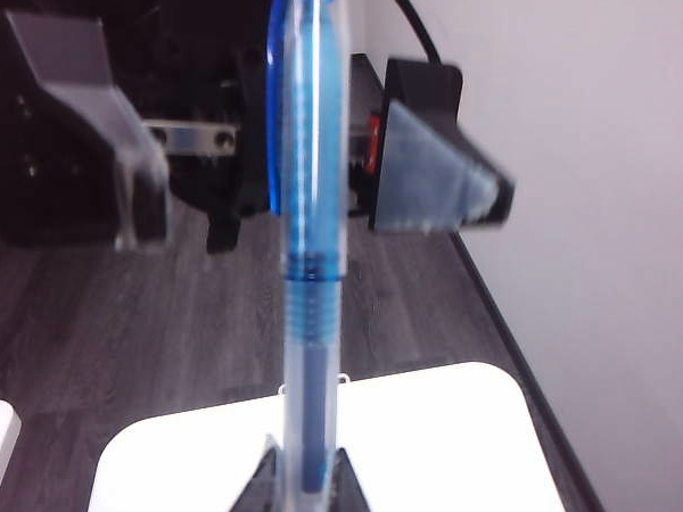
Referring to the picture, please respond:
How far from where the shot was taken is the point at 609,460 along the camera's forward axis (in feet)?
3.66

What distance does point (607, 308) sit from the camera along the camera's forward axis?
3.423ft

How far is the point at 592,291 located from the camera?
3.584 ft

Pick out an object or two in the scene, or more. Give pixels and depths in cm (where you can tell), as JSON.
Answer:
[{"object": "translucent blue cap", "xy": [312, 135]}, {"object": "clear-barrelled stick pen", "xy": [310, 374]}, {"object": "white tabletop", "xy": [435, 443], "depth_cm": 55.2}]

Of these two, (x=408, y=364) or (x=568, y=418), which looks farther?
(x=408, y=364)

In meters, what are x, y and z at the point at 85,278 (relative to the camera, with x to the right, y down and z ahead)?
(-1.127, 0.098, 2.314)

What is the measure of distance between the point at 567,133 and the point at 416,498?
0.89 metres

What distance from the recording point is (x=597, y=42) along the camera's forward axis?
0.96 m

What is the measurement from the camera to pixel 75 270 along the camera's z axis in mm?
2366

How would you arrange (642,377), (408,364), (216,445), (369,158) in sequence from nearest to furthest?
(369,158)
(216,445)
(642,377)
(408,364)

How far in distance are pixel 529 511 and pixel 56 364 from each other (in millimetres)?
1880

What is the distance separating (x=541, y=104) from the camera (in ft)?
3.98

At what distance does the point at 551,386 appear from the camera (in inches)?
53.76

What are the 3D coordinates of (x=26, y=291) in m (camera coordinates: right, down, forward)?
(-1.358, 0.155, 2.269)

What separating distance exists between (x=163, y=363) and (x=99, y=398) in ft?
0.75

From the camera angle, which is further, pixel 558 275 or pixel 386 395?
pixel 558 275

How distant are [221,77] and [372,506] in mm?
451

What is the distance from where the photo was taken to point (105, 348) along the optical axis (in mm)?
1963
